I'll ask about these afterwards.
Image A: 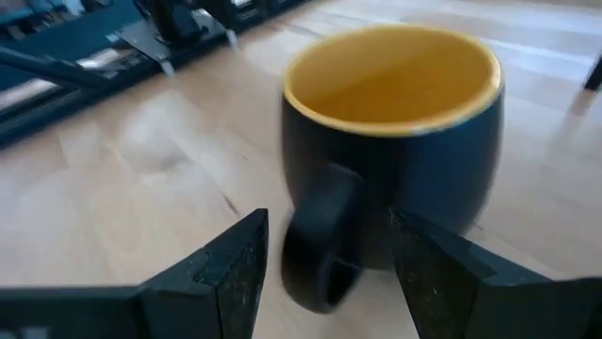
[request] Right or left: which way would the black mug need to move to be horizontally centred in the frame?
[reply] left
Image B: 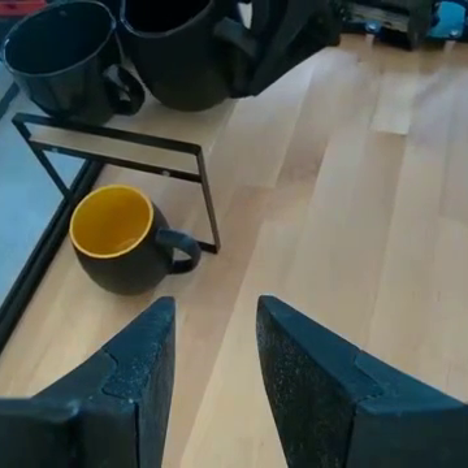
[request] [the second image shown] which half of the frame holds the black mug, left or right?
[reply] left
